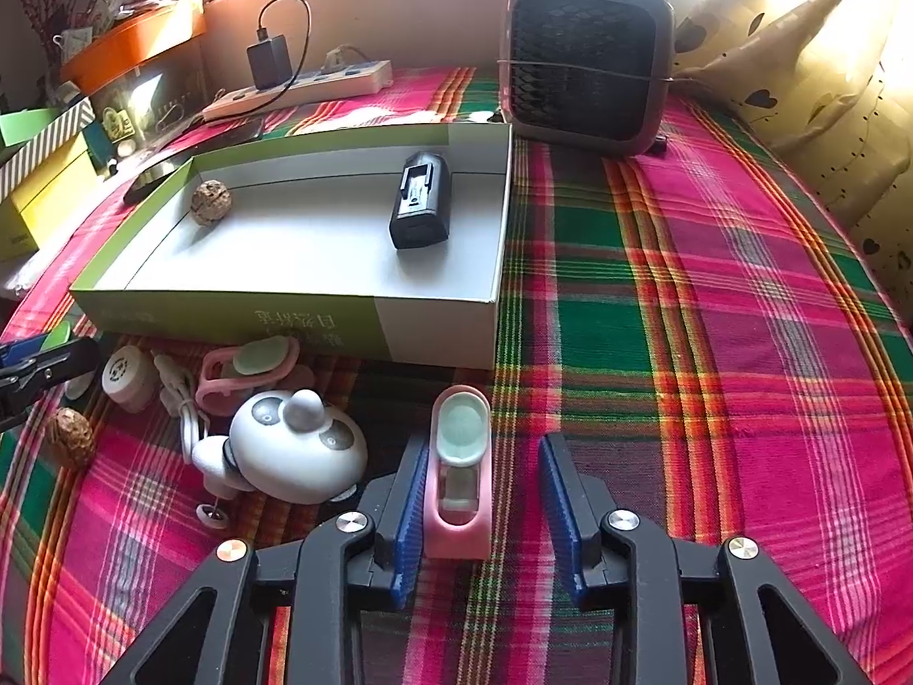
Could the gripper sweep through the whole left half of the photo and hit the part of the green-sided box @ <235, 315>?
yes
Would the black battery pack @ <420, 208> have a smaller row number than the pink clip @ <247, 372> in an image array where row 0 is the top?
yes
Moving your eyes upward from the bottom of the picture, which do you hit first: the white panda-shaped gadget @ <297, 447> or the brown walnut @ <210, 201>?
the white panda-shaped gadget
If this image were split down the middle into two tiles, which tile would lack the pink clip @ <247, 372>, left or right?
right
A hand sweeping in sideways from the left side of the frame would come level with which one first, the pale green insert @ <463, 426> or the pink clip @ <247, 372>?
the pink clip
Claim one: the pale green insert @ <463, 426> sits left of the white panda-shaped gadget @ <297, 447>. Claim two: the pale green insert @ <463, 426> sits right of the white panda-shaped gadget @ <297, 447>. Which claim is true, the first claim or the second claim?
the second claim
